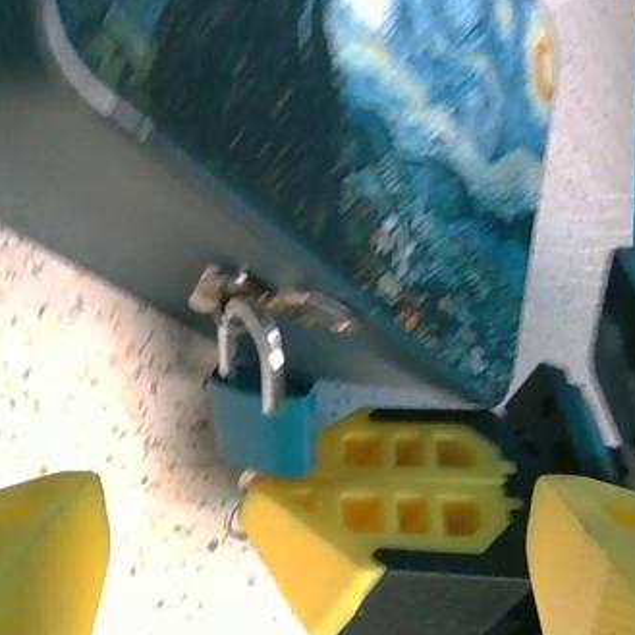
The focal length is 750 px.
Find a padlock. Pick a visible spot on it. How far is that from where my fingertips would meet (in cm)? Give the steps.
Where the fingertips would meet: pixel (316, 512), depth ≈ 9.3 cm
Padlock: pixel (261, 406), depth ≈ 16.9 cm
Forward = object depth - fingertip depth = 16.9 - 9.3 = 7.6 cm
Right of the fingertips ≈ -1.1 cm
Down from the fingertips ≈ 0.4 cm
Straight-line distance = sqrt(forward^2 + right^2 + down^2) = sqrt(7.6^2 + (-1.1)^2 + 0.4^2) = 7.7 cm
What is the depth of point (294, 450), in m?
0.177
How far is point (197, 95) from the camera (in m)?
0.110
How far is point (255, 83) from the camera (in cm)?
12.1
